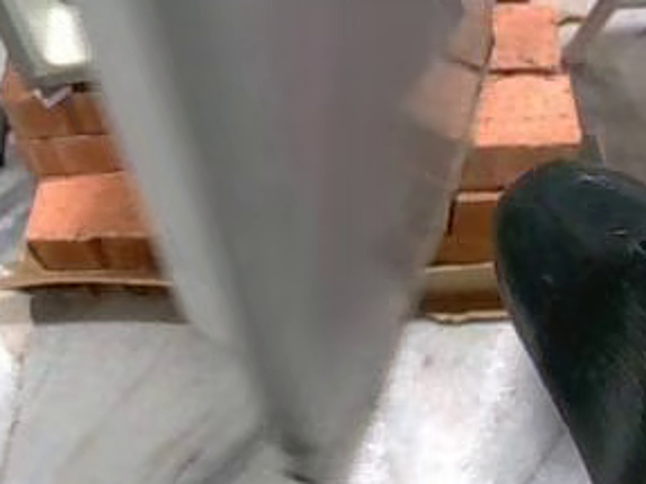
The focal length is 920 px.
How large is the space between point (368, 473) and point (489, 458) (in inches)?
4.21

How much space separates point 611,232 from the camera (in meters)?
0.09

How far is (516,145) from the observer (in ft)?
2.67

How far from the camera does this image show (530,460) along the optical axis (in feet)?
2.79

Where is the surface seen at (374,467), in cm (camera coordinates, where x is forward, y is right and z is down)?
(85.3, 4.3, 20.1)

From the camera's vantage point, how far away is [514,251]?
0.327ft

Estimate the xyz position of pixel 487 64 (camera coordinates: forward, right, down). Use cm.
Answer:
(85.5, 14.7, -16.2)

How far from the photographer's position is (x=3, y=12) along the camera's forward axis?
778mm

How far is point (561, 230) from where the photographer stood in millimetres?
91

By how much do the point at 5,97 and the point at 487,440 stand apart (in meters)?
0.57

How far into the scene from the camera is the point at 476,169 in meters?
0.84

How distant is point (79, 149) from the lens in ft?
3.14

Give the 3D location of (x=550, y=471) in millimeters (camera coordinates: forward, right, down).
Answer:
(842, 191, 196)

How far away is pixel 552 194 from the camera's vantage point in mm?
96

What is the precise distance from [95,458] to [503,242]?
2.731 ft

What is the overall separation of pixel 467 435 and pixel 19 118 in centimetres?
53.6

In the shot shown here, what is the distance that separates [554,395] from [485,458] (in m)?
0.78

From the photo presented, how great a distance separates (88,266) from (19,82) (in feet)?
0.69
